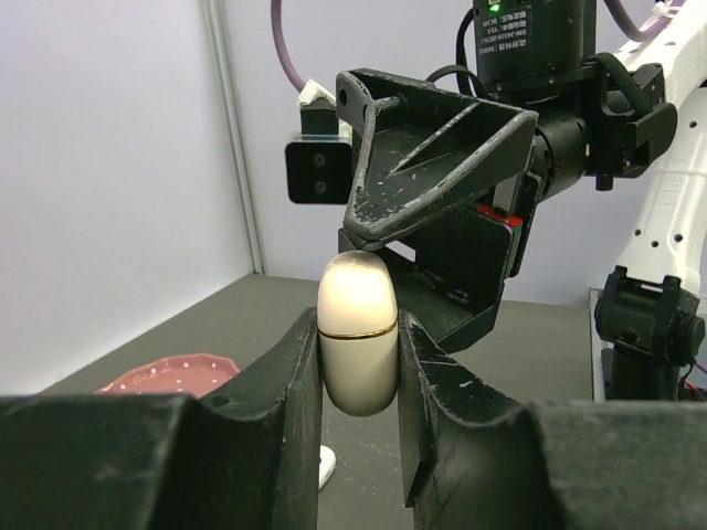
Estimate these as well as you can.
The 3D distance between the spot at pixel (599, 69) and the spot at pixel (509, 112) comes to 13.9 cm.
Of the spot at pixel (313, 254) and the spot at pixel (599, 69), the more distant from the viewpoint is the spot at pixel (313, 254).
From where the picture was taken, the spot at pixel (431, 240) is about 21.0 cm away.
Seen from the camera, the spot at pixel (442, 262) lies at a depth of 20.8 cm.
